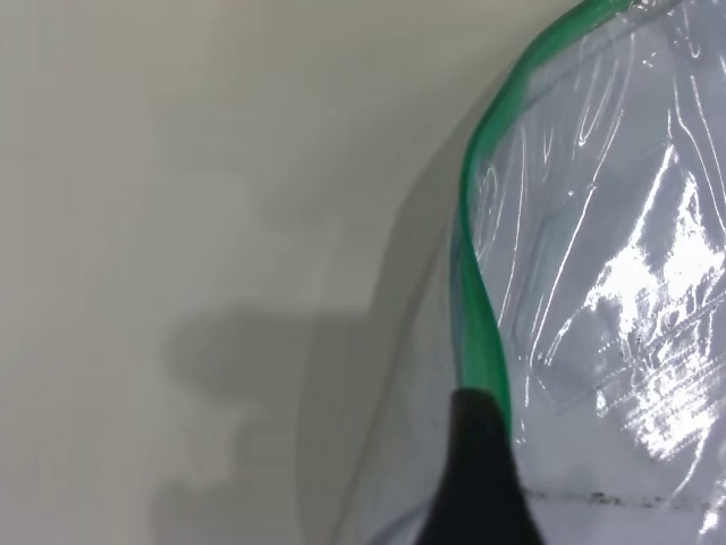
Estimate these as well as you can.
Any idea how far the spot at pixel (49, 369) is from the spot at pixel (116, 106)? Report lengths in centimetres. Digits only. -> 9.9
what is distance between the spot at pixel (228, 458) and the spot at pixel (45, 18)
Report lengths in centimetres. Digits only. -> 17.6
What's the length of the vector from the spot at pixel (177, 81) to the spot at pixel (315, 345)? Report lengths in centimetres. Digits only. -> 11.3
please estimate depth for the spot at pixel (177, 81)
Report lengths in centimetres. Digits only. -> 26.4
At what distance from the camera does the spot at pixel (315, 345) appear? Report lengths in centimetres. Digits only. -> 26.2
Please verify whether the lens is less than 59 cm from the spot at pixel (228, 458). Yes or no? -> yes
